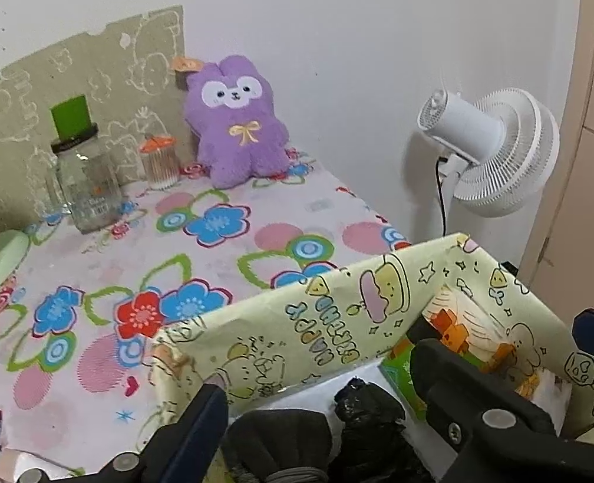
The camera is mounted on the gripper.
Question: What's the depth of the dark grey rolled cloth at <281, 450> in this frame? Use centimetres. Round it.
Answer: 16 centimetres

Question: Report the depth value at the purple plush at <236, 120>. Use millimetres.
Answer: 494 millimetres

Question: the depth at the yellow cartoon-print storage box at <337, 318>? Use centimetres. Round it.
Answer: 20 centimetres

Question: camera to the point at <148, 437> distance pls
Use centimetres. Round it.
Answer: 22 centimetres

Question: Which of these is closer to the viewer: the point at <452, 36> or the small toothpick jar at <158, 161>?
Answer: the small toothpick jar at <158, 161>

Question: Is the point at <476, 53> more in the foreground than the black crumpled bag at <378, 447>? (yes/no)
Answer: no

